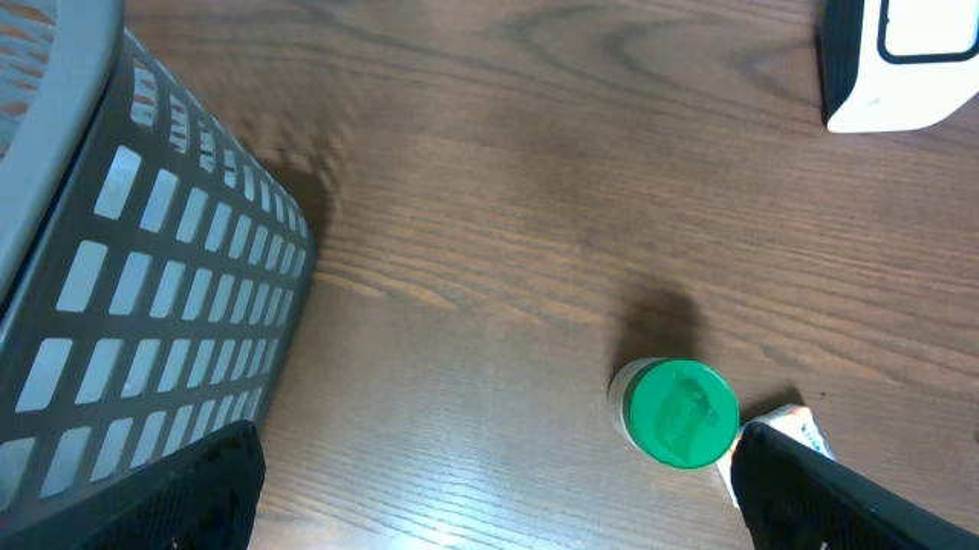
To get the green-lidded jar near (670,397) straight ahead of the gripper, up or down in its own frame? down
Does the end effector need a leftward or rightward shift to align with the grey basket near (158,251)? left
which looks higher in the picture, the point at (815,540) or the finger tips The finger tips
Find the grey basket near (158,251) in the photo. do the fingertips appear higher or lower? Lower
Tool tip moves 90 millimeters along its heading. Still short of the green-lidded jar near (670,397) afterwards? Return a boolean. True
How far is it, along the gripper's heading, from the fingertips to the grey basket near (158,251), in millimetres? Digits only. 120
